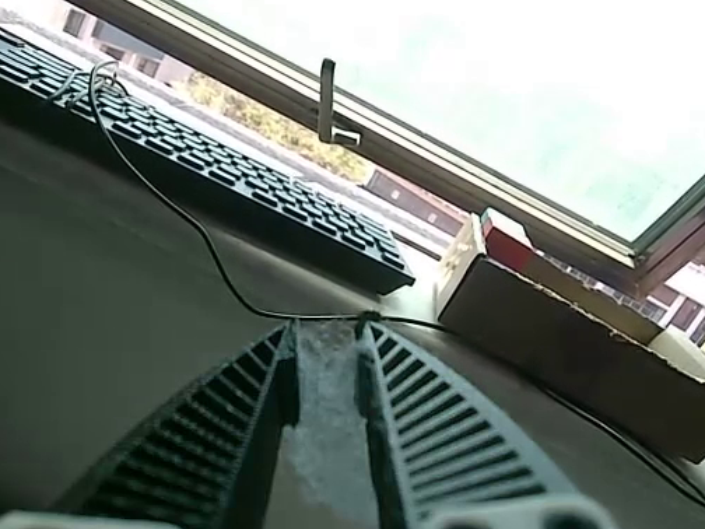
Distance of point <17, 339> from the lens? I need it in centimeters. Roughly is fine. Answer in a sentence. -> The range from the camera to point <17, 339> is 42 centimeters.
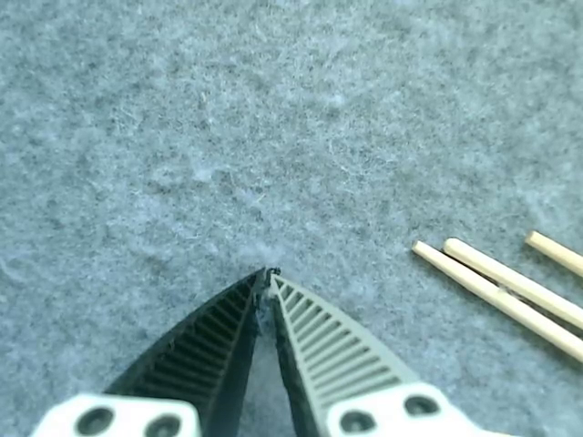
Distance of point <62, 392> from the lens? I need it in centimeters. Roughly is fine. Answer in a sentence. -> The range from the camera to point <62, 392> is 13 centimeters.
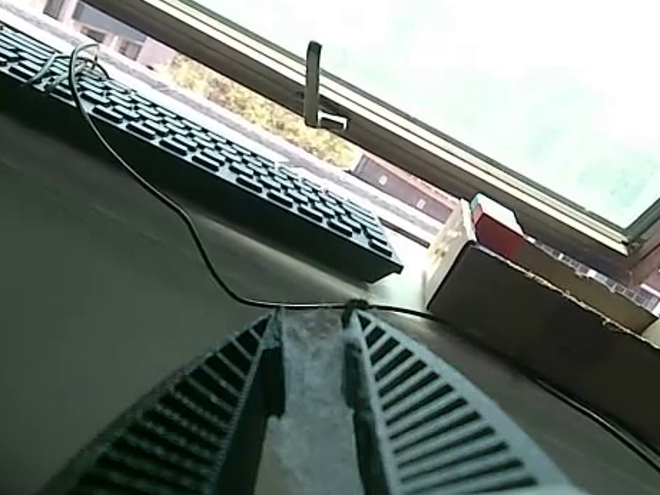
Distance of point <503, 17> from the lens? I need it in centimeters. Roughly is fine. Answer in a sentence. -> The range from the camera to point <503, 17> is 67 centimeters.
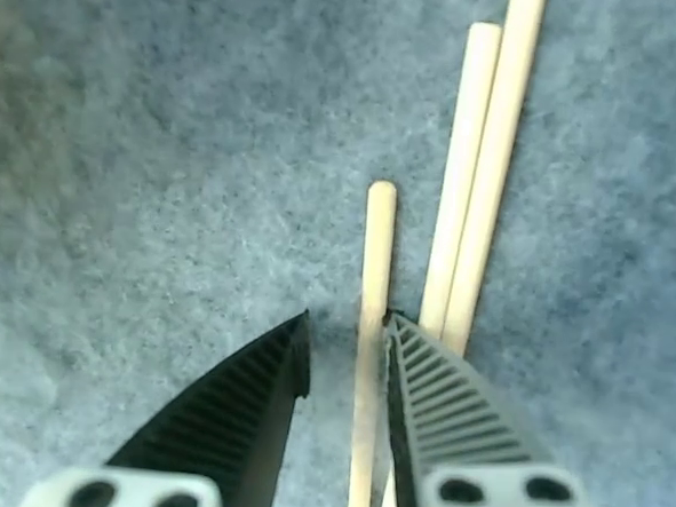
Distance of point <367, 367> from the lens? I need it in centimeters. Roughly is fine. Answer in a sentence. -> The range from the camera to point <367, 367> is 13 centimeters.
